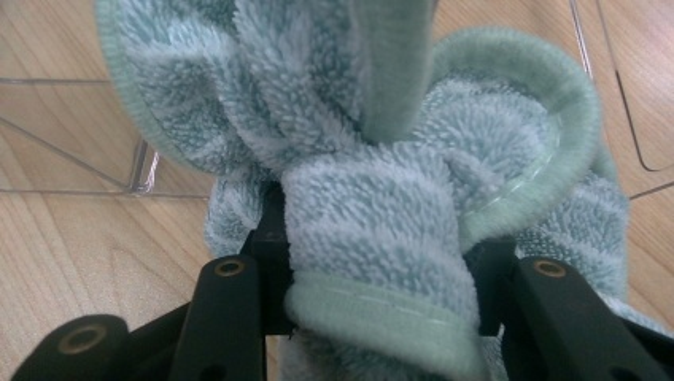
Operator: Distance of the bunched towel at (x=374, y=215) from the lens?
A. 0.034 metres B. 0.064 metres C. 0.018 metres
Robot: B
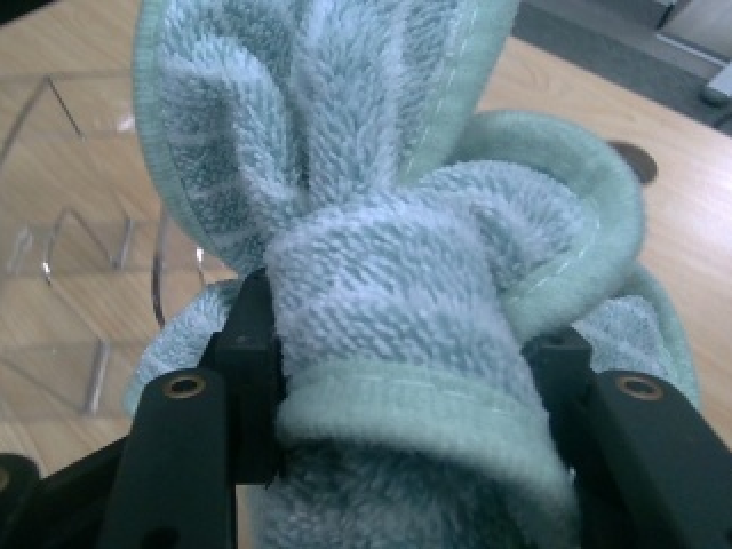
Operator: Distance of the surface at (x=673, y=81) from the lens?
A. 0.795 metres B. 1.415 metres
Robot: B
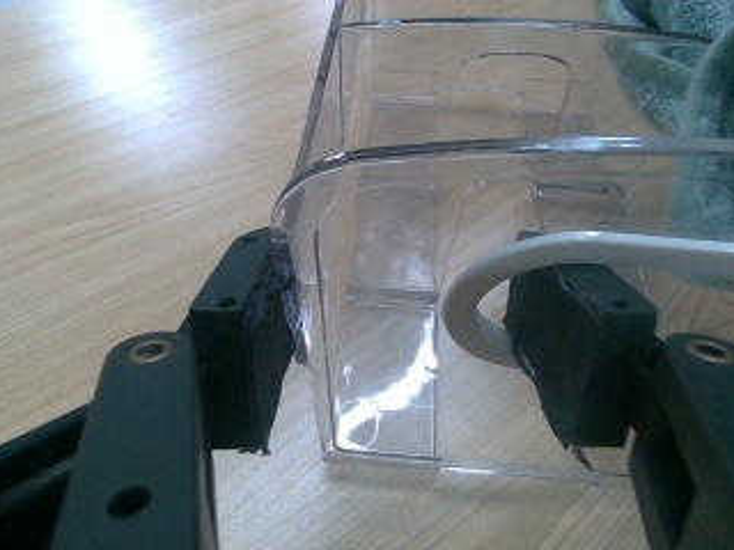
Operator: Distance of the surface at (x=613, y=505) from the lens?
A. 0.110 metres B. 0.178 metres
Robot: B
